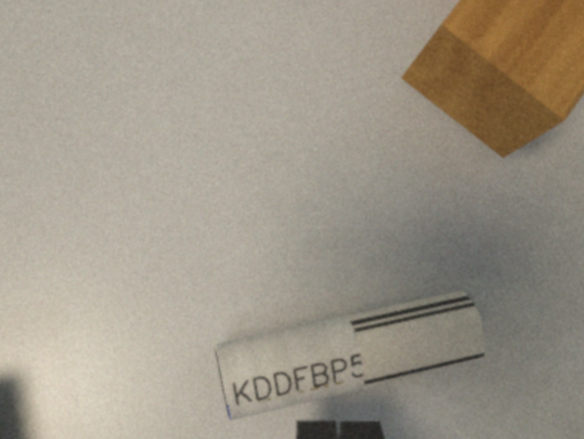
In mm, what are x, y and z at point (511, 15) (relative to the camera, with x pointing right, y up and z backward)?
(40, 37, -122)

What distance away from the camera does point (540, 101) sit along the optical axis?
12.1 centimetres

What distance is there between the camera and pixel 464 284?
141mm

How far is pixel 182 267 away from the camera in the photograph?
0.441ft

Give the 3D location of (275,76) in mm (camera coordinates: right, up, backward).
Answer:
(-4, 31, -144)

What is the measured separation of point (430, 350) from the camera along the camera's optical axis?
124 millimetres

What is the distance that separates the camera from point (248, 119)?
0.465 feet

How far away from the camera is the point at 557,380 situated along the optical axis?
140 millimetres

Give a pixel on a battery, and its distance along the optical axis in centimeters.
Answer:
(348,353), 12.1 centimeters

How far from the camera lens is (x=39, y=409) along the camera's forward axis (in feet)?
0.415

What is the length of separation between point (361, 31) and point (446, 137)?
30 millimetres

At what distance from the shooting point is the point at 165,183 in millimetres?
137
